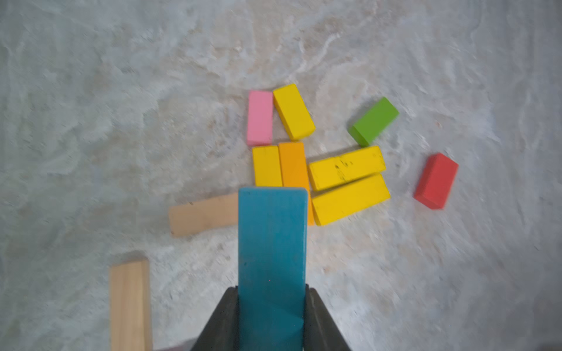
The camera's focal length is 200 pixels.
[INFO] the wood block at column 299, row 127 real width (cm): 3.2
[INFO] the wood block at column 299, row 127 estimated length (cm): 6.3
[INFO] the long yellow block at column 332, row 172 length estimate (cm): 8.9
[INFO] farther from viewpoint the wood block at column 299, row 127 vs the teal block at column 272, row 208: wood block
